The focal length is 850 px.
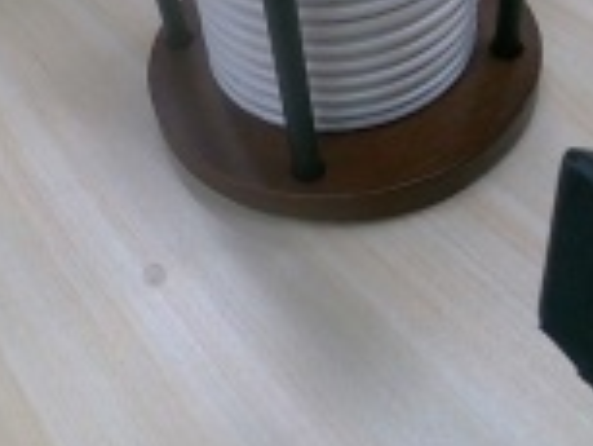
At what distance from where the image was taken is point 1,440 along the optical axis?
0.628 ft

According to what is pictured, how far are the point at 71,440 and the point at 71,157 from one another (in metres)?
0.084

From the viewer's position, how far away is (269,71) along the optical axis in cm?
20.6

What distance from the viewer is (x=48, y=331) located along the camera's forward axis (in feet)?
0.677

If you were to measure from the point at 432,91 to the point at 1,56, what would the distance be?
0.468 feet

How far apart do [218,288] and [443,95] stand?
76 mm

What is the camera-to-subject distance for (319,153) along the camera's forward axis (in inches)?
8.04

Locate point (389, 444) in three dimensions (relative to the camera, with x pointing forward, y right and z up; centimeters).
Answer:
(18.5, 1.8, -4.5)

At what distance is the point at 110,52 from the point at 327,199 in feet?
0.323

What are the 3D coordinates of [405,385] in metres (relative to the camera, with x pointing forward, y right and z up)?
(0.192, 0.022, -0.035)

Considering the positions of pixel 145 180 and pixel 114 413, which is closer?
pixel 114 413

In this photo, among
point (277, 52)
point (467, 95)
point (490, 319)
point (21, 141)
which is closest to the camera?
point (277, 52)

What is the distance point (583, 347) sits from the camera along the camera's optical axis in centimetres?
10.0

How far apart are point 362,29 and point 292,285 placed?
6.3cm

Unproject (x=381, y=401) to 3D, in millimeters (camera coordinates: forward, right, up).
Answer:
(190, 17, -38)

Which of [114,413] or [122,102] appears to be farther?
[122,102]

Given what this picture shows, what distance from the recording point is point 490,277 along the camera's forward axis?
0.672 ft

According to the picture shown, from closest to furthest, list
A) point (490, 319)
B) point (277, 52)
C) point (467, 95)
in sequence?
1. point (277, 52)
2. point (490, 319)
3. point (467, 95)

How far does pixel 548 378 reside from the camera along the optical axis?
19.0 centimetres

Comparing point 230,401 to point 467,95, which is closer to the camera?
point 230,401

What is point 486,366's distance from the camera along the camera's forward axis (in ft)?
0.632

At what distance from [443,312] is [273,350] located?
0.129 feet

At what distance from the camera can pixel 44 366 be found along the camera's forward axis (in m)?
0.201
